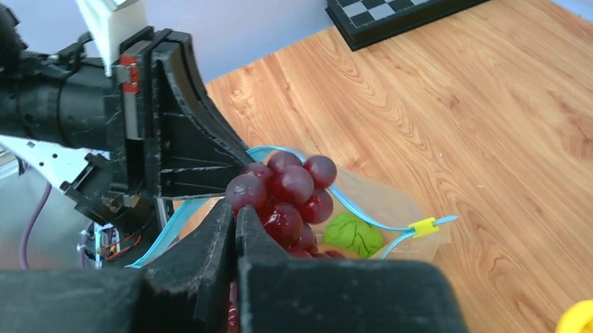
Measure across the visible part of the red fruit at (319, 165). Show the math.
Real size ≈ 1.8 cm
Edge pixels: (314, 156), (330, 184)
Apparent size = √((330 − 314)² + (184 − 156)²) = 32 px
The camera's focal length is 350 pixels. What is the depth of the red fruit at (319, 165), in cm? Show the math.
Depth = focal length × real size ÷ apparent size = 350 × 1.8 ÷ 32 = 19.7 cm
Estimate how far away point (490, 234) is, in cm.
40.1
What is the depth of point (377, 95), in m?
0.562
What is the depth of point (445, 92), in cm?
52.7
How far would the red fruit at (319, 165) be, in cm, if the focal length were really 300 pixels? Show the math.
Depth = focal length × real size ÷ apparent size = 300 × 1.8 ÷ 32 = 16.9 cm
